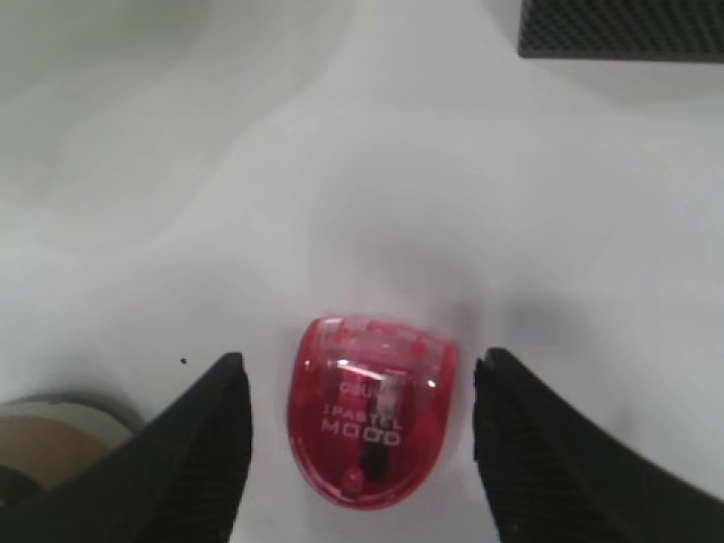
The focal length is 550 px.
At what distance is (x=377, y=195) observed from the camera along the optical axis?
0.466ft

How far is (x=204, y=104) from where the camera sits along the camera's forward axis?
0.494ft

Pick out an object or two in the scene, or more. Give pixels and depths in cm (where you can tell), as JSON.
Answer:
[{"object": "pink sharpener", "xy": [375, 408], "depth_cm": 12.1}, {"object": "black mesh pen holder", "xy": [620, 27]}, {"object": "white tabletop", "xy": [453, 205], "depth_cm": 13.9}]

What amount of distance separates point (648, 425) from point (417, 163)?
0.271ft

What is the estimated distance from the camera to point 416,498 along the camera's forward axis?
13.9 cm

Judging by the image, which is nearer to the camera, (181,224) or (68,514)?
(68,514)

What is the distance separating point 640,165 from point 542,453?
0.080 meters

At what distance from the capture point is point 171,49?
0.500 feet

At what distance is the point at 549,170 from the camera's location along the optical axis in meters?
0.135

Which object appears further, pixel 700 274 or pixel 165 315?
pixel 165 315

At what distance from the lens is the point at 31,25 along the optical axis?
0.527 feet

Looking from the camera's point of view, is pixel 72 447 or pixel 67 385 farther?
pixel 67 385

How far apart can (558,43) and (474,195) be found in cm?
3.9

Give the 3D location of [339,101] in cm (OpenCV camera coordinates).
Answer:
(-0.6, -3.9, 14.4)

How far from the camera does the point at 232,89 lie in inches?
5.88

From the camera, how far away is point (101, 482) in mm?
72

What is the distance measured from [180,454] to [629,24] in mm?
114

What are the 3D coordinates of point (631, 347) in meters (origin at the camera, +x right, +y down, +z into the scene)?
(0.063, 0.023, 0.131)
